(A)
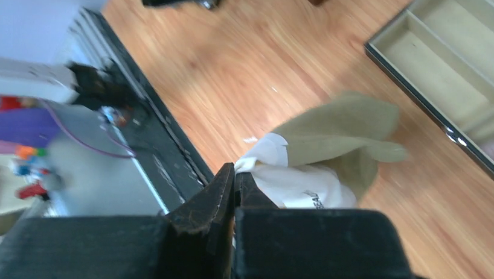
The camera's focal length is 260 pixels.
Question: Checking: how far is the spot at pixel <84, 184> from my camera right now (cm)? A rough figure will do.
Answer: Approximately 74 centimetres.

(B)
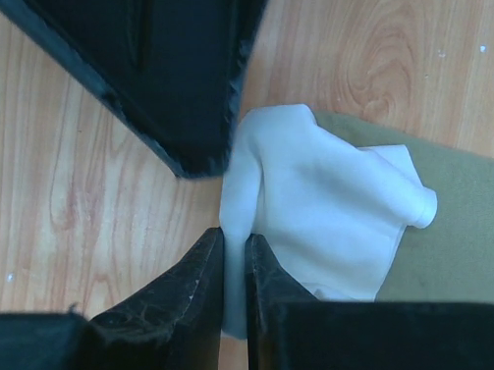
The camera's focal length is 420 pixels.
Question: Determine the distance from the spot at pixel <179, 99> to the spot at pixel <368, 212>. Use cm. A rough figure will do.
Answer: I get 8 centimetres.

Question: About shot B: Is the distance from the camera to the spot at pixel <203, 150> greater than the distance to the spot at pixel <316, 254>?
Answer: no

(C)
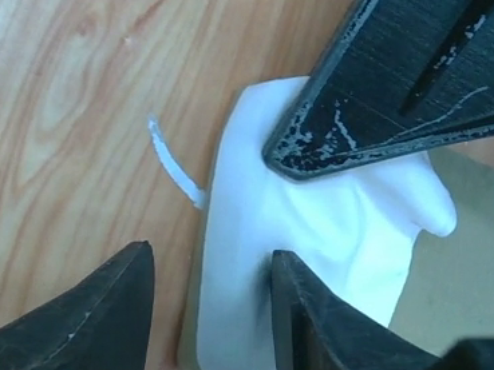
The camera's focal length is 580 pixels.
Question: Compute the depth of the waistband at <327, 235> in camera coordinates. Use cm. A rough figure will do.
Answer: It's 16 centimetres away.

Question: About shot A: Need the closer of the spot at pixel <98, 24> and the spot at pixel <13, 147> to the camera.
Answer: Going with the spot at pixel <98, 24>.

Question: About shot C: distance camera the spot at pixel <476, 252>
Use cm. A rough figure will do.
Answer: The camera is 20 centimetres from the spot at pixel <476, 252>.

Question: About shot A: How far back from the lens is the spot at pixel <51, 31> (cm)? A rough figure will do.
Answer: The spot at pixel <51, 31> sits about 73 centimetres away.

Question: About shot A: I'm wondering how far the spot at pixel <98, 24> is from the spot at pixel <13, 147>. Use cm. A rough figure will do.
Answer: Around 50 centimetres, point to point.

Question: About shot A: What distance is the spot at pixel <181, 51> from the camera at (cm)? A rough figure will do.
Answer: It's 58 centimetres away.

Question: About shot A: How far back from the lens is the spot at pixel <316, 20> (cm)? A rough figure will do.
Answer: Approximately 44 centimetres.

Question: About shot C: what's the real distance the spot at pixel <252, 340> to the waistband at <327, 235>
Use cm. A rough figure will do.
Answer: Looks like 3 centimetres.

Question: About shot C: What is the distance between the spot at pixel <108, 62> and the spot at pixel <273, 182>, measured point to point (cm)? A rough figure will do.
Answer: 5 centimetres or so.

